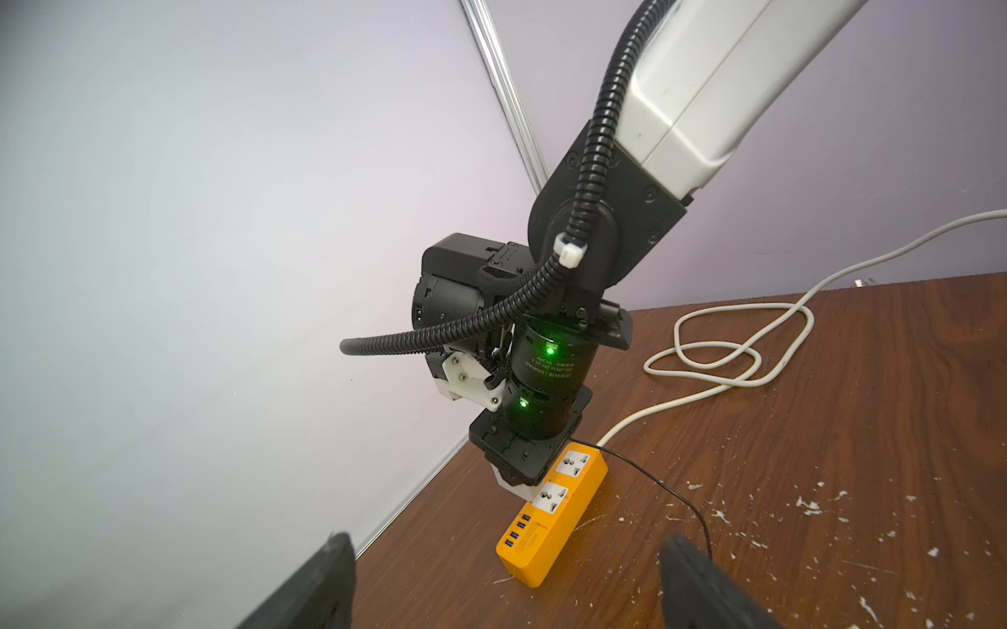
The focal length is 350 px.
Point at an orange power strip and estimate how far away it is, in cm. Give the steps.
Pixel: (544, 543)
Endpoints: (512, 574), (592, 447)
Span in pixels = √((592 - 512)² + (574 - 447)²) = 150 px
Physical span ≈ 15.8 cm
Distance = focal length · physical span / span in pixels = 350 · 15.8 / 150 = 36.9 cm
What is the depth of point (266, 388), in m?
0.470
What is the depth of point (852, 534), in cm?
26.8
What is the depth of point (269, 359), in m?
0.471
